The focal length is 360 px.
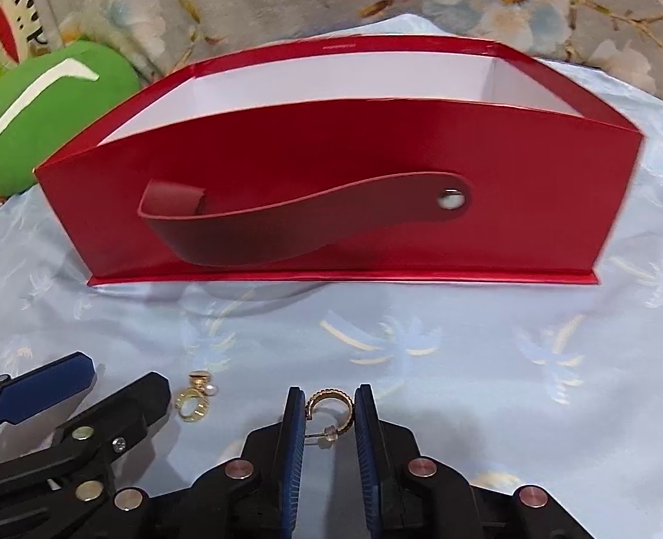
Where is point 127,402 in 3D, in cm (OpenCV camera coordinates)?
(-7.1, 4.4, 10.5)

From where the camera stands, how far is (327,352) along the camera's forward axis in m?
0.152

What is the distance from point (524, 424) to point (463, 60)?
0.331 meters

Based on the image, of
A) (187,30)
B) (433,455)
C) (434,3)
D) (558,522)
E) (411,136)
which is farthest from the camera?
(187,30)

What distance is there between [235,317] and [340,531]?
11.0cm

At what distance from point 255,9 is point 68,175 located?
0.455m

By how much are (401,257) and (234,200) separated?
0.083 m

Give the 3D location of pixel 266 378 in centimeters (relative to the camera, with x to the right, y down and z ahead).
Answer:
(-2.7, 4.5, 14.5)

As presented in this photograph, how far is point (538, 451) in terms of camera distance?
107mm

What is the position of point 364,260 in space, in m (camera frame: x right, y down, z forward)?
(0.016, -0.005, 0.179)

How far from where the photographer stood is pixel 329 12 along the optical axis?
445 mm

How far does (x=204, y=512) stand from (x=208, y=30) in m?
0.634

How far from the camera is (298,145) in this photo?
0.141 metres

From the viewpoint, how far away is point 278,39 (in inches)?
19.35

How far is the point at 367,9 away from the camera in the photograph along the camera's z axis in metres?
0.431

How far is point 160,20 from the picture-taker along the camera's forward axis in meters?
0.457

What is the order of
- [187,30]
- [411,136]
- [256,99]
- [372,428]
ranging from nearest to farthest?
[372,428] → [411,136] → [256,99] → [187,30]

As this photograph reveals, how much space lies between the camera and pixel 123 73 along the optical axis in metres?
0.496

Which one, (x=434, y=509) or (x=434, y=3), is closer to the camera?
(x=434, y=509)

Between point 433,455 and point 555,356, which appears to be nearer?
point 433,455

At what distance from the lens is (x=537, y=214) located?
148 mm

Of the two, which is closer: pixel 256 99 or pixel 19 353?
pixel 19 353

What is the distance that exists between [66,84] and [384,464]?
67.4 centimetres
